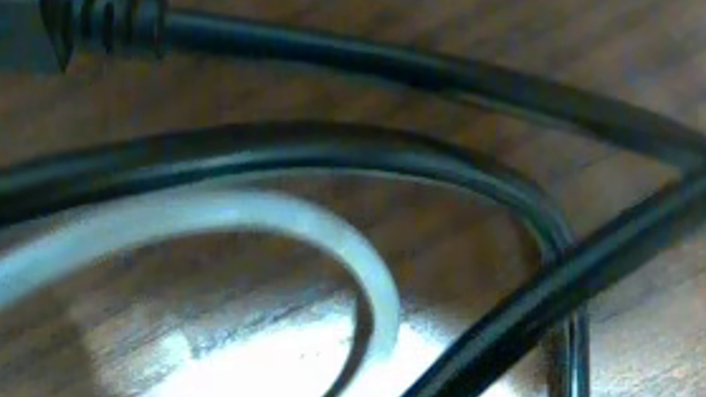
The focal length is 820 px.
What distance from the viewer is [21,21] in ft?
0.259

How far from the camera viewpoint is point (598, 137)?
0.304 ft

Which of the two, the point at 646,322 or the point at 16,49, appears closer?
the point at 16,49

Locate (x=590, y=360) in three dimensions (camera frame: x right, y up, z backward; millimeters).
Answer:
(30, -21, -105)

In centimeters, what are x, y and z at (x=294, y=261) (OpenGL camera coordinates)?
(-0.7, -0.7, -9.6)

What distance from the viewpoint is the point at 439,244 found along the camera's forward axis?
0.097 m

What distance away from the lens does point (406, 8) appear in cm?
8.7

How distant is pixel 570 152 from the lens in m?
0.095

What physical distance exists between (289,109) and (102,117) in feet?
0.066

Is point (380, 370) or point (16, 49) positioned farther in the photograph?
point (380, 370)

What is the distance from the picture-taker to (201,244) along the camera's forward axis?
0.094 meters

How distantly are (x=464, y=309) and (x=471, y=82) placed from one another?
0.029 m

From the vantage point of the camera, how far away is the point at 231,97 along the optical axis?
8.9 centimetres

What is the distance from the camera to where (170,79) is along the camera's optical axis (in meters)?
0.087

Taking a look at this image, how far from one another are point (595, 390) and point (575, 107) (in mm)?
39

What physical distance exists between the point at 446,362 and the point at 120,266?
4.0cm

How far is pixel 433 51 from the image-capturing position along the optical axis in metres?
0.089

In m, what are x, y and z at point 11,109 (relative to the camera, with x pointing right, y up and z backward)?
(-0.037, 0.009, -0.087)

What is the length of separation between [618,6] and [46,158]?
0.064 m
